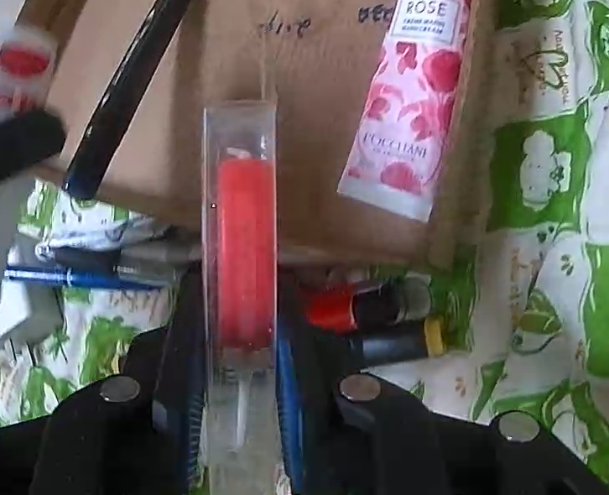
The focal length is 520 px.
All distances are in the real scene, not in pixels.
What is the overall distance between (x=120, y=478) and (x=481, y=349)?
0.430ft

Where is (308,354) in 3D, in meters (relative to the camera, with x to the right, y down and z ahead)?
(0.001, 0.020, 0.095)

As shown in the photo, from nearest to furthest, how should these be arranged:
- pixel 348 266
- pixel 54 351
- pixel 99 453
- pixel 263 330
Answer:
pixel 99 453, pixel 263 330, pixel 348 266, pixel 54 351

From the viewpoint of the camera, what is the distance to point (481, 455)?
7.5 cm

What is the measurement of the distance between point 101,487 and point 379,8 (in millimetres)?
209

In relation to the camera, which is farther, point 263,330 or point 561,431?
point 561,431

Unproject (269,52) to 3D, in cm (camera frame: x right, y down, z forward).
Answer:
(-1.6, -9.3, 23.5)

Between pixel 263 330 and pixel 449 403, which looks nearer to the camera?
pixel 263 330

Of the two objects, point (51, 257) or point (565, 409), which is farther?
point (51, 257)

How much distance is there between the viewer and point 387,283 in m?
0.19

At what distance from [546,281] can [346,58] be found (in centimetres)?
12.6

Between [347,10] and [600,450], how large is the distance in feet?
0.67

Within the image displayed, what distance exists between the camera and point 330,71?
0.707 ft

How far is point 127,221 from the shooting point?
253 mm

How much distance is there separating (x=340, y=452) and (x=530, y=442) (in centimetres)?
3.0

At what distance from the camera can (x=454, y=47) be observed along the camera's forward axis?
17.5 cm

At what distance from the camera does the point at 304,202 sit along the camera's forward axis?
208 millimetres

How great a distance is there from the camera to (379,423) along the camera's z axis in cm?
7.6

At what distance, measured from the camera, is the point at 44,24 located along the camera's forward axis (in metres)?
0.32

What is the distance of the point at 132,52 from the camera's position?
23.2 cm

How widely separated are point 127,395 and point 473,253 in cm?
13.3

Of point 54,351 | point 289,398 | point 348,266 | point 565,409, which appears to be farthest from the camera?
point 54,351

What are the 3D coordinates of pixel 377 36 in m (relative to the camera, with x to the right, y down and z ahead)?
(0.033, -0.088, 0.205)
